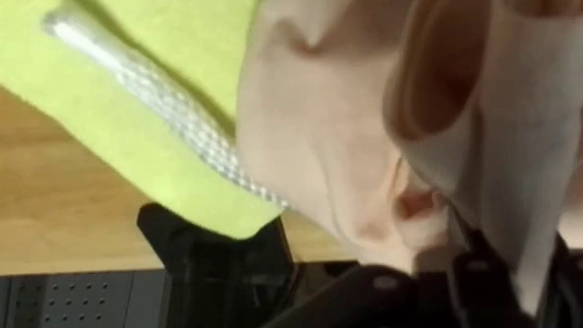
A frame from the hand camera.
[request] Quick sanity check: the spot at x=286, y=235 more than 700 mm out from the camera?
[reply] No
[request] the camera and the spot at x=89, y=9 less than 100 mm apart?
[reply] No
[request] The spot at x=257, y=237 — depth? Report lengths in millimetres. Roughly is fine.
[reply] Close to 386 mm.
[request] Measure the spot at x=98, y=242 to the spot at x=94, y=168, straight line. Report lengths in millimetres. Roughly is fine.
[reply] About 82 mm.
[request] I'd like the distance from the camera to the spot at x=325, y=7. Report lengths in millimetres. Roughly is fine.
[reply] The depth is 192 mm.
